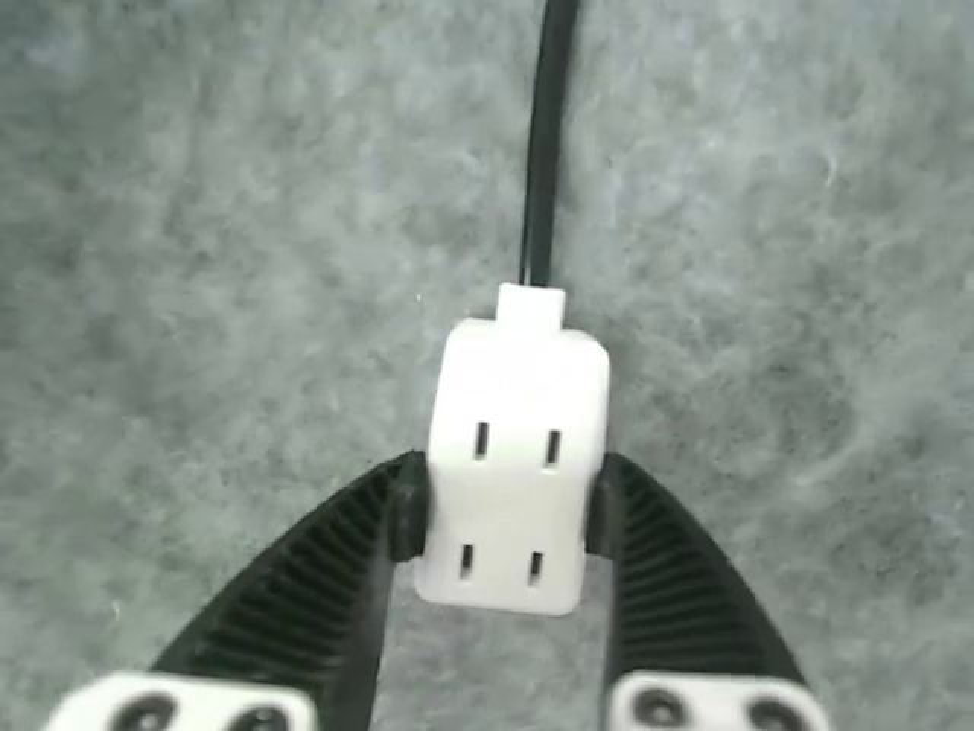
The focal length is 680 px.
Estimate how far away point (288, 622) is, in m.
0.086
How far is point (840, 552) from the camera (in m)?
0.144
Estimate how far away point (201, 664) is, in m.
0.078
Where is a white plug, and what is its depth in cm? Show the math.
Pixel: (515, 453)
Opposite edges: (497, 608), (535, 289)
Apparent span = √((535 − 497)² + (608 − 289)²) = 321 px
Real span ≈ 5.6 cm
Distance from the camera = focal length × real span / apparent span = 680 × 5.6 / 321 = 11.9 cm
